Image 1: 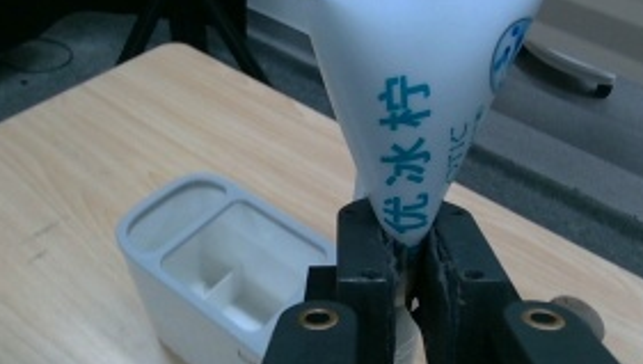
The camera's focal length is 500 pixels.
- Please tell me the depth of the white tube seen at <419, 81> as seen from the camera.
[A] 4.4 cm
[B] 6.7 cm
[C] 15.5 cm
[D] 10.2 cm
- B
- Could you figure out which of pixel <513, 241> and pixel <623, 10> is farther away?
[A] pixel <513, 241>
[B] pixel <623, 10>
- B
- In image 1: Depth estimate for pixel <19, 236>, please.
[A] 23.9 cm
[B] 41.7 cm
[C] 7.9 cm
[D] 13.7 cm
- B
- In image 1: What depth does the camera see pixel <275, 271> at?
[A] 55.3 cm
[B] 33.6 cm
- B
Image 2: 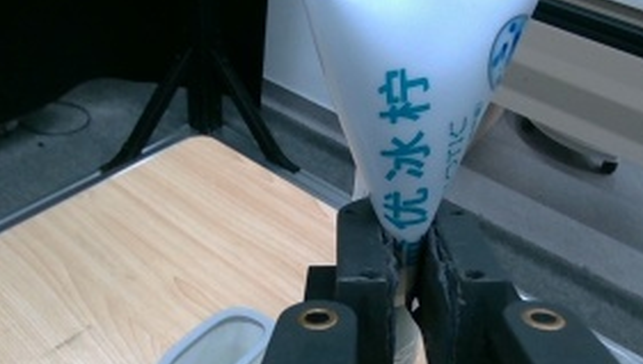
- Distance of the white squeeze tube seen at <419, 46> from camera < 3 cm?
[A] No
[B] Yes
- A
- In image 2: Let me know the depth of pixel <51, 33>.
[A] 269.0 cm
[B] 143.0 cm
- B
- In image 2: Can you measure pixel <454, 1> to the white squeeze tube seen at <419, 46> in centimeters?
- 0.7 cm.
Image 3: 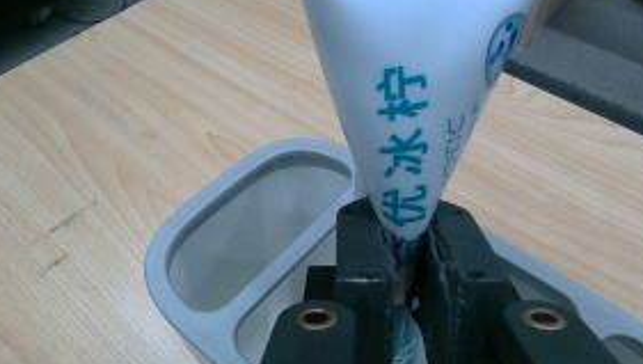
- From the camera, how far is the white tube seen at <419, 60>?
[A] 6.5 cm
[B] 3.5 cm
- A
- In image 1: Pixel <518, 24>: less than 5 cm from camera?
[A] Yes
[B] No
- B
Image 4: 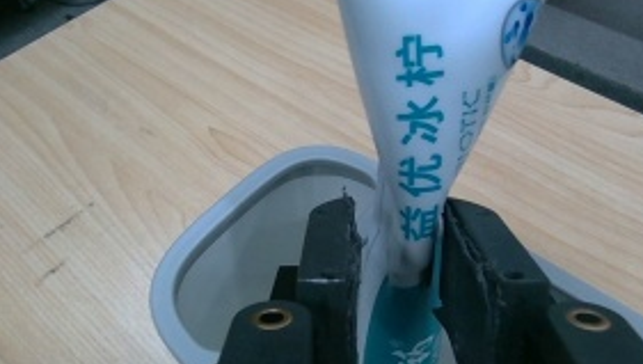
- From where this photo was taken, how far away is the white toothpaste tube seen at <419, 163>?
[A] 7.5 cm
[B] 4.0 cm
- A
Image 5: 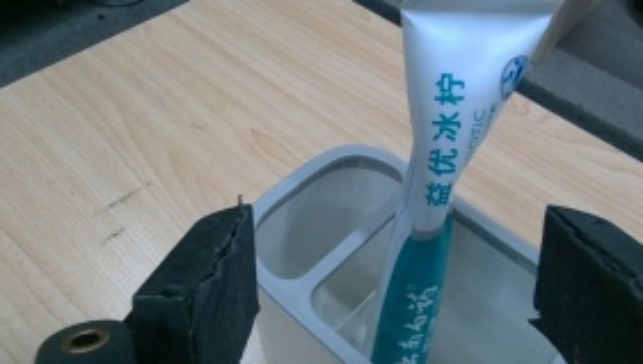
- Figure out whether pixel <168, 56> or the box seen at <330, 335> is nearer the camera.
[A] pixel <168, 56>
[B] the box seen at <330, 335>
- B
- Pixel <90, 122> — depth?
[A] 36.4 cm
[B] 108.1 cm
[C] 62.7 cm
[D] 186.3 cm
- A
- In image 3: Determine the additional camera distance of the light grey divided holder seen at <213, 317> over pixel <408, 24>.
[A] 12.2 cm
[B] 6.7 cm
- B
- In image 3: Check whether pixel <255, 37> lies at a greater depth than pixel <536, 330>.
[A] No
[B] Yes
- B
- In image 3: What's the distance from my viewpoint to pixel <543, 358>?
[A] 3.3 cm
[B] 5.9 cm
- B
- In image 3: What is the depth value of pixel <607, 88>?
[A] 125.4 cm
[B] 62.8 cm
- A
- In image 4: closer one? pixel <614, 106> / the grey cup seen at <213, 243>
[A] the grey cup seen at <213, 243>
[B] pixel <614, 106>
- A
